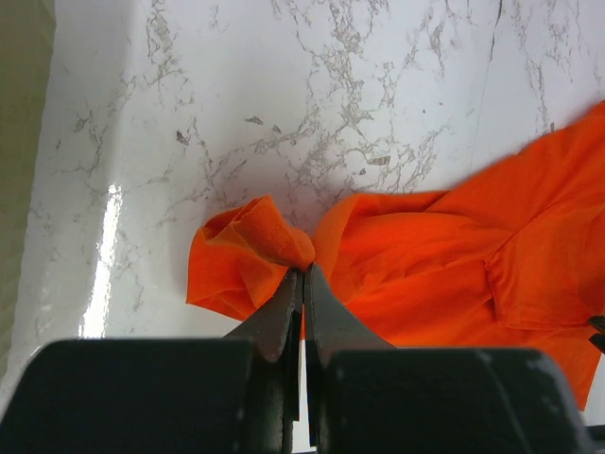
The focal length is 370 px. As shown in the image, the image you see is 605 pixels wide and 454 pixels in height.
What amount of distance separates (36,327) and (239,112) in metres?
0.230

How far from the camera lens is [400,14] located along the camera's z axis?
13.88 inches

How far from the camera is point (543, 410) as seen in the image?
0.030 meters

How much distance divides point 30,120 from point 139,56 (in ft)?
0.295

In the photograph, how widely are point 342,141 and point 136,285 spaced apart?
0.716 feet

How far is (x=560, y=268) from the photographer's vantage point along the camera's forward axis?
0.440m

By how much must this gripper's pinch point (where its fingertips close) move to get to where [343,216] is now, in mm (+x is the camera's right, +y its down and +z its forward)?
(32, -29, 166)

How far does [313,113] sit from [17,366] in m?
0.310

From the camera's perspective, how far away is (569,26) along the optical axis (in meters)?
0.428

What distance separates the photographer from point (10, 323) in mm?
267

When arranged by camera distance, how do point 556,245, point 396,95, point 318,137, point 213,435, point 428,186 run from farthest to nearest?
point 556,245, point 428,186, point 396,95, point 318,137, point 213,435

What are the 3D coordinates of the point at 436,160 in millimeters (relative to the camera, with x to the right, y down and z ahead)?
(133, -71, 384)

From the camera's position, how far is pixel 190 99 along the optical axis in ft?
0.974

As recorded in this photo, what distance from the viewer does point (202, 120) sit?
0.302 meters

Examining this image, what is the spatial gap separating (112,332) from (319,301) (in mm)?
257

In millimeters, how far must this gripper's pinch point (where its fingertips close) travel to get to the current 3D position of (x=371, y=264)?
208

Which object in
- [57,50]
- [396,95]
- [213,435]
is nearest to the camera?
[213,435]

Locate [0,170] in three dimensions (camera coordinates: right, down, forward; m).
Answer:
(-0.212, -0.040, 0.253)

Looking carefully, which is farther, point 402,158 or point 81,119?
point 402,158

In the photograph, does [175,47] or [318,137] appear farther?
[318,137]

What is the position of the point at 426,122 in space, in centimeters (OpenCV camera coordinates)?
(12.1, -10.8, 37.6)

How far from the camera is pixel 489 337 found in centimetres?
41.4

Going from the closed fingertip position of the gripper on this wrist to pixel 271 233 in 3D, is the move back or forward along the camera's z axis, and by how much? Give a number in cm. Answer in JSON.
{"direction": "forward", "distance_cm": 1.9}

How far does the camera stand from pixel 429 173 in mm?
383

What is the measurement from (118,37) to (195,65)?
0.057 m

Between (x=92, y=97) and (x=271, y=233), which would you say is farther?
(x=92, y=97)

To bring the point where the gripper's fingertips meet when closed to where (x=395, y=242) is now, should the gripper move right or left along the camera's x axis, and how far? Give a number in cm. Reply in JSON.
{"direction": "right", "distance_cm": 8.5}
